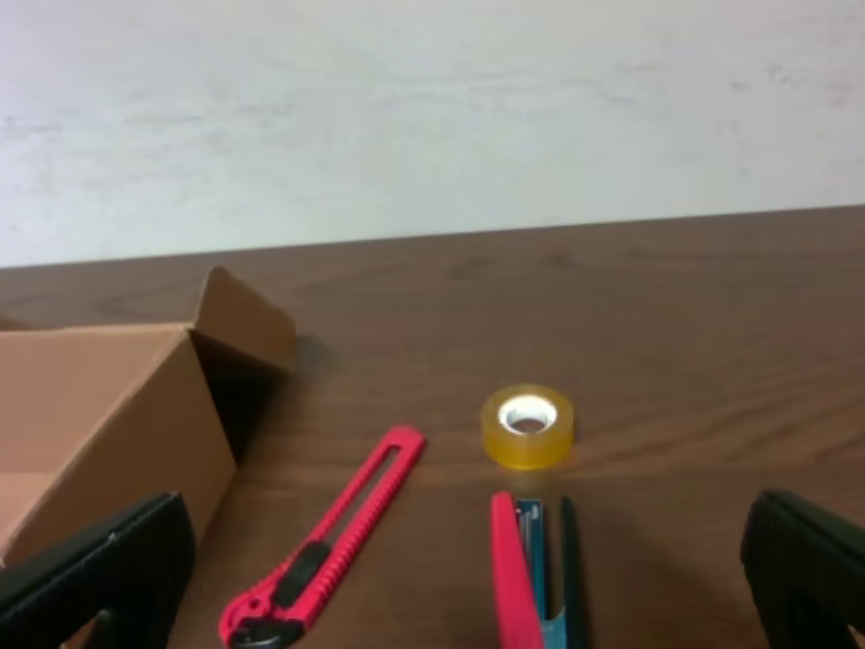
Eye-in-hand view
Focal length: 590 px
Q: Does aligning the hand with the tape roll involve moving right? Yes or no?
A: Yes
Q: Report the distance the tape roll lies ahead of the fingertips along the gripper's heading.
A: 230 millimeters
